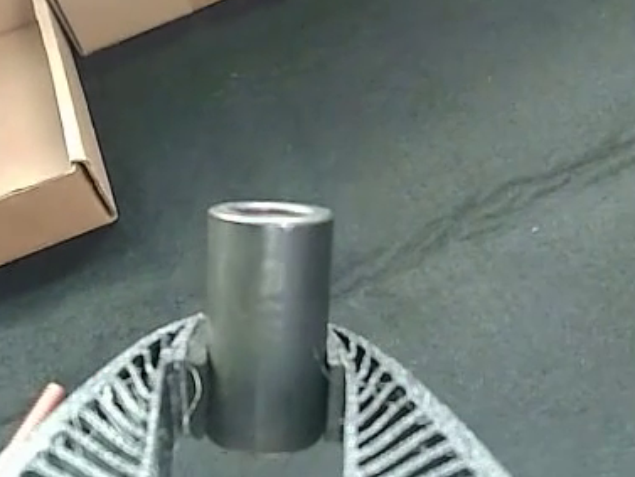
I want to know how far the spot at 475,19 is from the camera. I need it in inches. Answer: 14.7 inches.
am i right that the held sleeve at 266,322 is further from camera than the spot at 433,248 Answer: nope
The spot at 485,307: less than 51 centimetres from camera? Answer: yep
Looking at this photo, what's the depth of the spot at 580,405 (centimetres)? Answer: Its depth is about 26.1 centimetres.
